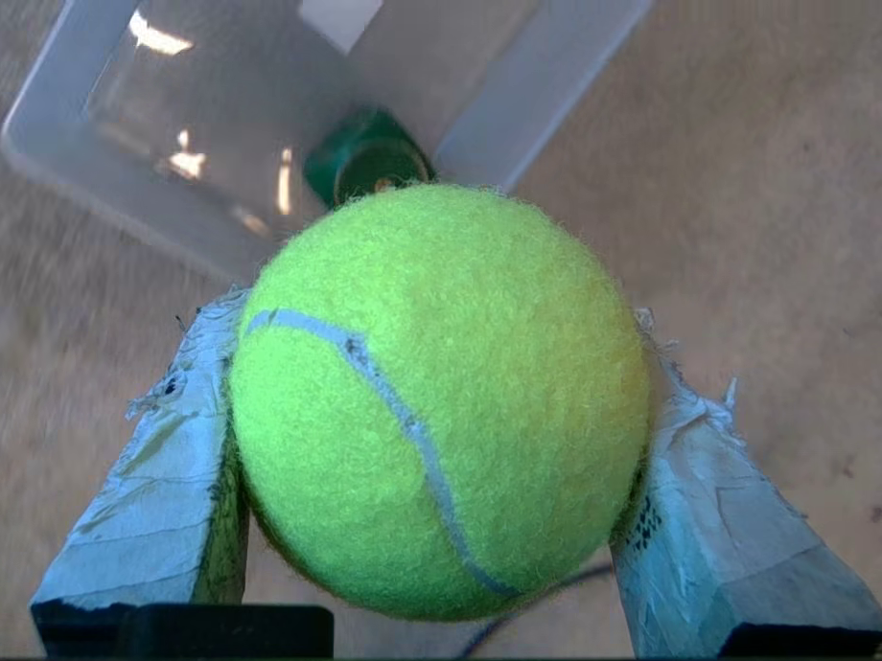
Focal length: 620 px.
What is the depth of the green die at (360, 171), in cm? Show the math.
Physical size ≈ 4.9 cm
Edges: (322, 201), (409, 134)
Size in the image = sqrt((409 - 322)^2 + (201 - 134)^2) = 110 px
Depth = focal length * physical size / size in the image = 620 * 4.9 / 110 = 27.6 cm
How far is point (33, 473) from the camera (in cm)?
35.7
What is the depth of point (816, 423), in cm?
48.6
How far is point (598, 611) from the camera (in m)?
0.513
